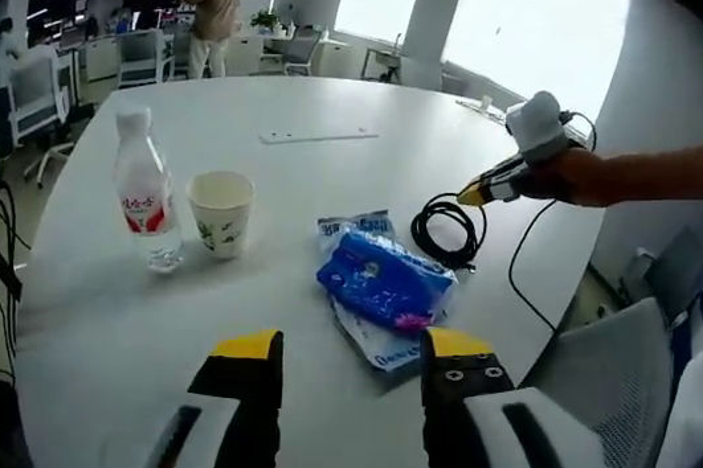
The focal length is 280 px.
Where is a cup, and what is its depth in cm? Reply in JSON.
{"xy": [219, 193], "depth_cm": 28.9}
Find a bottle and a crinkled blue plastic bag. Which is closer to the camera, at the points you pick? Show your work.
Bottle: pixel (142, 176), depth ≈ 18.5 cm
Crinkled blue plastic bag: pixel (392, 286), depth ≈ 28.6 cm
Compare the depths: 18.5 < 28.6
Closer to the camera: bottle
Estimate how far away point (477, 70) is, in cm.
246.8
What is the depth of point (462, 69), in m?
2.548
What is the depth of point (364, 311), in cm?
26.7
